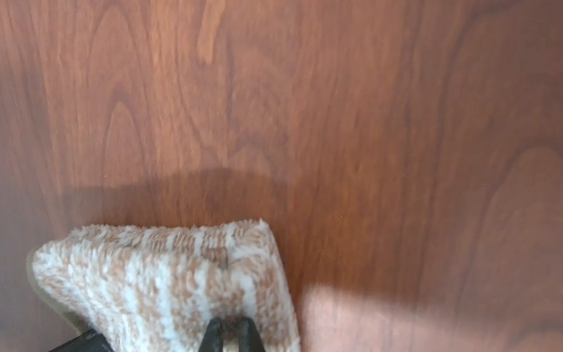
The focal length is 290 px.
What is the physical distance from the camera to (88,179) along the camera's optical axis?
0.134 m

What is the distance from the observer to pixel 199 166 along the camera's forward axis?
0.387ft

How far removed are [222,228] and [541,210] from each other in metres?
0.101

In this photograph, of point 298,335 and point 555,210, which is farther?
point 298,335

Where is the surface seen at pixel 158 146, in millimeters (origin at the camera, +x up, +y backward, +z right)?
(12, -121, -56)

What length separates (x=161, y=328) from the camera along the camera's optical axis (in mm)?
108

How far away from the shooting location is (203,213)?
121 mm

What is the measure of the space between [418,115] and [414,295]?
57 mm

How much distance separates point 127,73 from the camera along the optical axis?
4.65 inches

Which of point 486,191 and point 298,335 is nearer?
point 486,191

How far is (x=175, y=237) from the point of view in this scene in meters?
0.113

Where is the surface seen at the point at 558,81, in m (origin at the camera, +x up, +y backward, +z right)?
(0.024, -0.089, 0.072)

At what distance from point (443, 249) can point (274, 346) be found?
0.065 meters

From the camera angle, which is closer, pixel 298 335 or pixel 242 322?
pixel 242 322

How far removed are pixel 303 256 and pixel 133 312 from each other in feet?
0.241

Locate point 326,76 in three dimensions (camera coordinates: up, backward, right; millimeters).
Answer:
(32, -101, 14)

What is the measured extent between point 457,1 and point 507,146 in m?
0.041

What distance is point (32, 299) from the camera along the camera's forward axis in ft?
0.530

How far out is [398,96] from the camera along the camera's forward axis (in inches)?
3.84

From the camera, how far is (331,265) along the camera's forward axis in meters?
0.112

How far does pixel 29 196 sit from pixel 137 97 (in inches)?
3.86
